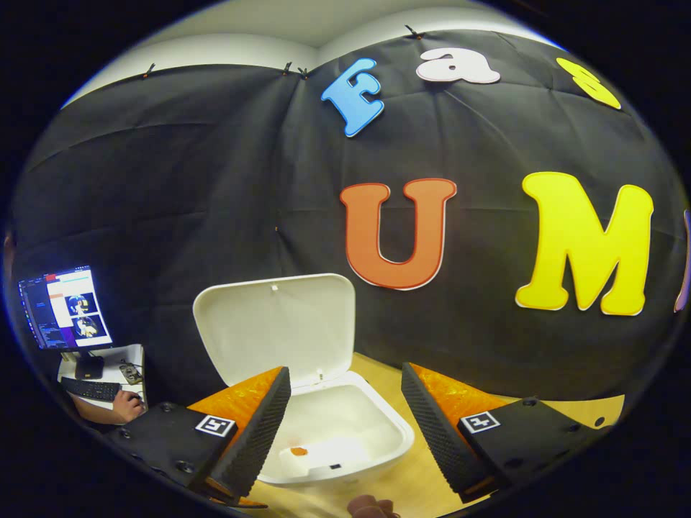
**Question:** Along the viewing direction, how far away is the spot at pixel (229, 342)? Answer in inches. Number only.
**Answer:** 9.2

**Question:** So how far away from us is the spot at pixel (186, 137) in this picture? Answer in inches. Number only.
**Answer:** 24.5

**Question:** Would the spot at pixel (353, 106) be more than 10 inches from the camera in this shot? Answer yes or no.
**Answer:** yes

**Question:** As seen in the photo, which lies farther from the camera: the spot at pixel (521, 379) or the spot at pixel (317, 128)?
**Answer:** spot at pixel (317, 128)

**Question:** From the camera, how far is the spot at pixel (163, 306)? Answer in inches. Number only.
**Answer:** 26.7

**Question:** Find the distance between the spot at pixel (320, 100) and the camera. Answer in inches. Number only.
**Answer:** 27.2

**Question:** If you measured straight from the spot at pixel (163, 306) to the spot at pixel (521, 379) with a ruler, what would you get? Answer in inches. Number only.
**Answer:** 47.7

